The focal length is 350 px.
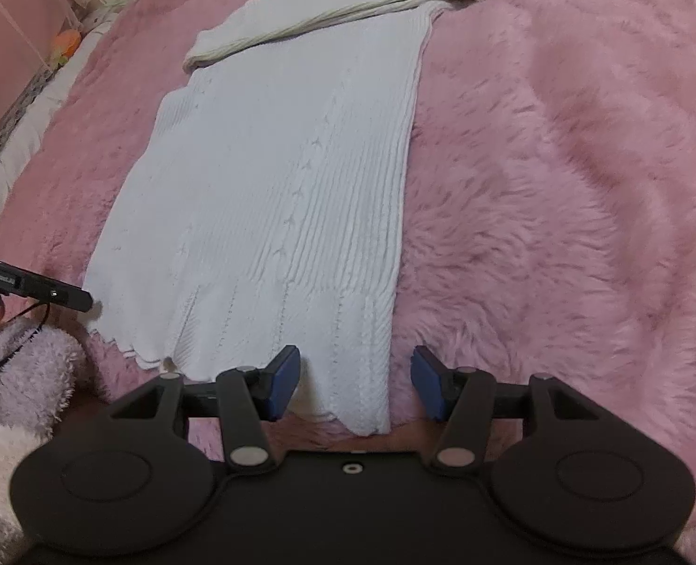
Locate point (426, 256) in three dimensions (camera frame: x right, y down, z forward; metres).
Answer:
(0.036, -0.012, 0.157)

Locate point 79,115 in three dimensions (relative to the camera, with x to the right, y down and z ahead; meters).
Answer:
(-0.743, -0.457, 0.669)

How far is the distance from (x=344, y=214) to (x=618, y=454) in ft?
0.531

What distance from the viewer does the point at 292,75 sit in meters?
0.269

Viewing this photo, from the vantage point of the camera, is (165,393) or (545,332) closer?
(165,393)

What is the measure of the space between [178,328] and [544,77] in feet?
0.975

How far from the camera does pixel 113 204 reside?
0.321 m

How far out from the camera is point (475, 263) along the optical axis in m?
0.148

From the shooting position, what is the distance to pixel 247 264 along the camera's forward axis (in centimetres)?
20.2

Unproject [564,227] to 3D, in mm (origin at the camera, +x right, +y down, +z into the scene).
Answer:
(101, -26, 139)

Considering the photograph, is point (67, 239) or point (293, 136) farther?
point (67, 239)

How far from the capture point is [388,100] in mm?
203

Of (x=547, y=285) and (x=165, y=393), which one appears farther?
(x=547, y=285)

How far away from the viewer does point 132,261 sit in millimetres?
260

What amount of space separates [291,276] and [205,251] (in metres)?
0.079

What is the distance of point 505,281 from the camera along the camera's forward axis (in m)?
0.140

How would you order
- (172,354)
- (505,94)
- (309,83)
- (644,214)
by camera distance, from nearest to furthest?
(644,214)
(505,94)
(172,354)
(309,83)

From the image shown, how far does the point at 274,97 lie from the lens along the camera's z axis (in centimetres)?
26.4

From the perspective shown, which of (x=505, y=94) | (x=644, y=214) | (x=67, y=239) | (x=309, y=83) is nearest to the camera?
(x=644, y=214)

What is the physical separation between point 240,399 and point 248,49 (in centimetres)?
40.9

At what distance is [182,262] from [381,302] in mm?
154

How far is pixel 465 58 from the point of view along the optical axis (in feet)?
0.680

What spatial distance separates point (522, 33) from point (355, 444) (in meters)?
0.313
